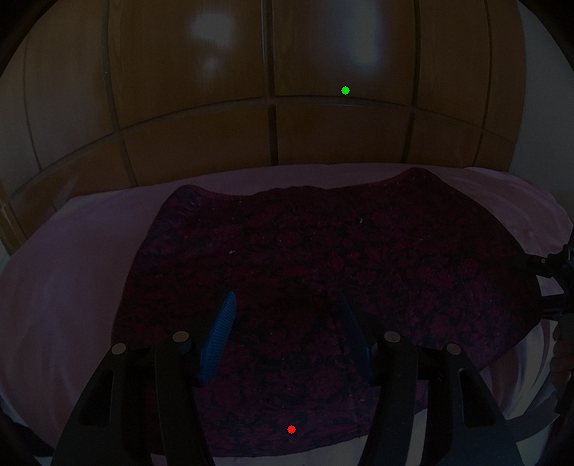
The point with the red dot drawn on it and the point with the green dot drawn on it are 21.6in apart.
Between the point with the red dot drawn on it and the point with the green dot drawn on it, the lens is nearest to the point with the red dot drawn on it.
